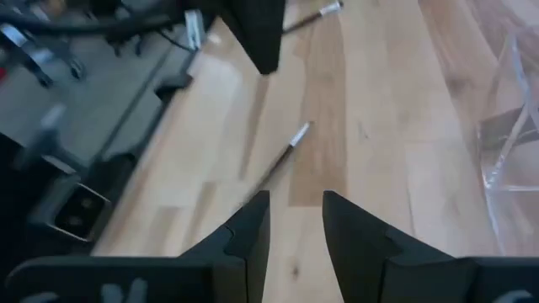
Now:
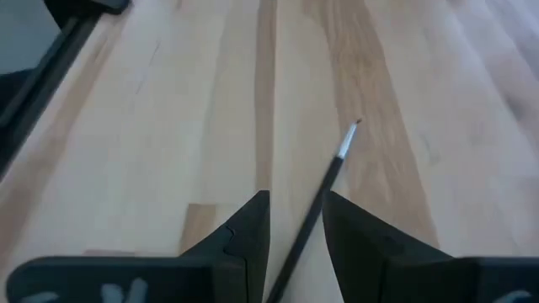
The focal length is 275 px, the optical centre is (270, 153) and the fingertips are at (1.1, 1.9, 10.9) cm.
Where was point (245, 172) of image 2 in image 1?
[234, 161]
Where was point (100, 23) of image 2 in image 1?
[176, 96]
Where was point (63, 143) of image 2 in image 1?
[154, 163]
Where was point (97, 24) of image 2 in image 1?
[174, 97]
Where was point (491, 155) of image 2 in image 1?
[416, 127]
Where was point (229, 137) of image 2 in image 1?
[230, 144]
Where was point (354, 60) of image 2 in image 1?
[320, 79]
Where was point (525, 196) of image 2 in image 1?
[437, 154]
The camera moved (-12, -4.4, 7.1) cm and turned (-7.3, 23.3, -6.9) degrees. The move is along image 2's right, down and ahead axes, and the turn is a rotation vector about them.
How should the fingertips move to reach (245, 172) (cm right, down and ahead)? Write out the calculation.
Match in image 1: (234, 161)
Lens distortion: small
Without the rotation = (234, 161) rotated by (7.3, -23.3, 6.9) degrees = (107, 111)
Disparity in x = 107 − 245 = -138 px
Pixels from centre = 107 − 270 = -163 px
Depth = (focal length × move right − pixels from centre × move ahead) ÷ disparity = (275 × (-12) − (-163) × 7.1) ÷ (-138) = (-3300 − (-1157.3)) ÷ (-138) = -2142.7 ÷ (-138) = 15.5 cm
Right of the camera = (x − centre x) × depth ÷ focal length = (245 − 270) × 15.5 ÷ 275 = -1.4 cm
Down from the camera = (y − centre y) × depth ÷ focal length = (172 − 153) × 15.5 ÷ 275 = 1.1 cm
Offset = (right, down, depth) − fingertips = (-1.4, 1.1, 15.5) − (1.1, 1.9, 10.9) = (-2.5, -0.8, 4.6) cm
If I closed now, would that point be between the fingertips? no
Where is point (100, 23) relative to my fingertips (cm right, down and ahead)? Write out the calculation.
Match in image 1: (176, 96)
Lens distortion: small
Without the rotation = (176, 96) rotated by (7.3, -23.3, 6.9) degrees = (26, 13)
Disparity in x = 26 − 100 = -74 px
Pixels from centre = 26 − 270 = -244 px
Depth = (focal length × move right − pixels from centre × move ahead) ÷ disparity = (275 × (-12) − (-244) × 7.1) ÷ (-74) = (-3300 − (-1732.4)) ÷ (-74) = -1567.6 ÷ (-74) = 21.2 cm
Right of the camera ≈ -13.3 cm
Down from the camera ≈ -10.1 cm
Offset = (right, down, depth) − fingertips = (-13.3, -10.1, 21.2) − (1.1, 1.9, 10.9) = (-14.4, -12.0, 10.3) cm
If I closed now, would that point be between the fingertips? no
